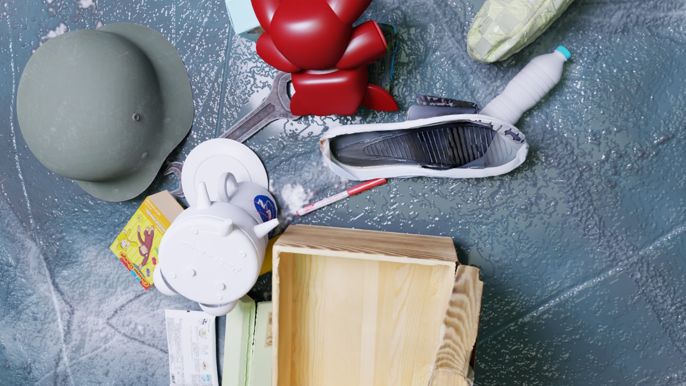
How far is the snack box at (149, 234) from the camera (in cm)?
74.2
